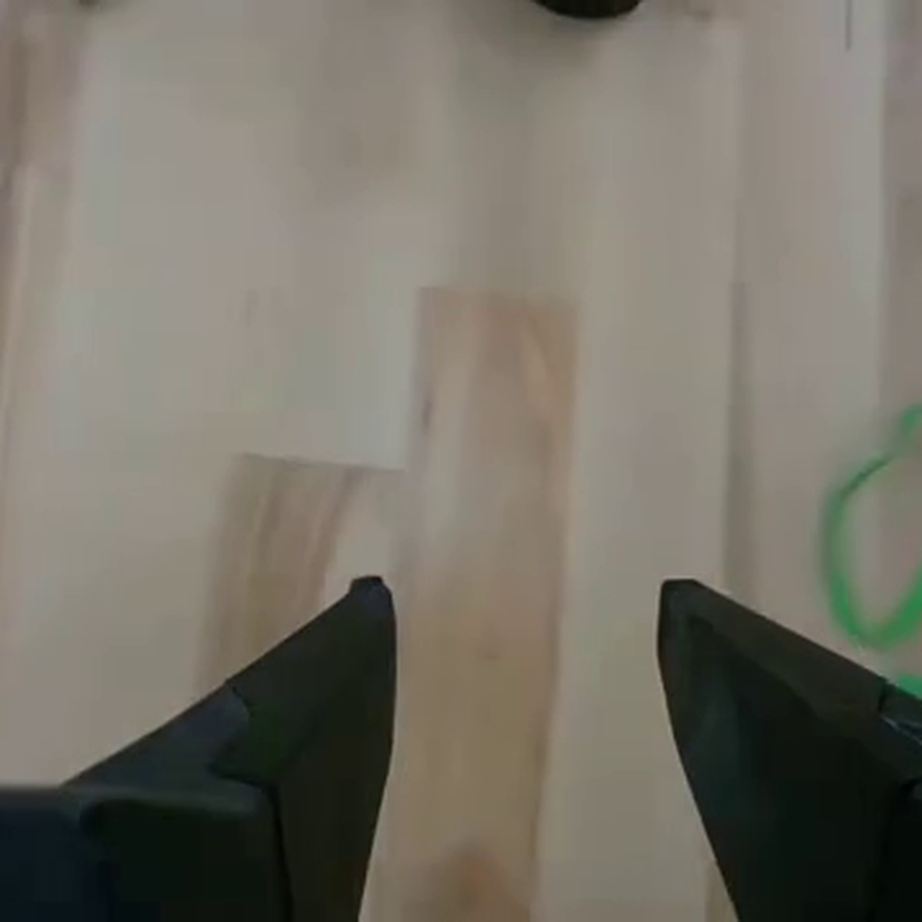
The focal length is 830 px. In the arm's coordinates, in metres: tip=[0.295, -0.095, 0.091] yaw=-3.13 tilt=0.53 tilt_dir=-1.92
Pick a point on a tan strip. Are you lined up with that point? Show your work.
Tan strip: pixel (480, 592)
Where the gripper would land: (418, 602)
Gap right in the picture ~ 0.016 m
Gap up in the picture ~ 0.002 m
Picture right, in the arm's axes = (cos(yaw), sin(yaw)) = (cos(-3.13), sin(-3.13)) = (-1.000, -0.012)
Picture up, in the arm's axes = (-sin(yaw), cos(yaw)) = (0.012, -1.000)
Move = gap right * picture right + gap up * picture up = 0.016 * (-1.000, -0.012) + 0.002 * (0.012, -1.000) = (-0.016, -0.002) m
New position = tip + move = (0.295, -0.095) + (-0.016, -0.002) = (0.279, -0.097) m
Distance to move = sqrt((-0.016)**2 + (-0.002)**2) = 0.016 m
Lined up (within 0.02 m)? 0.016 < 0.02, so yes
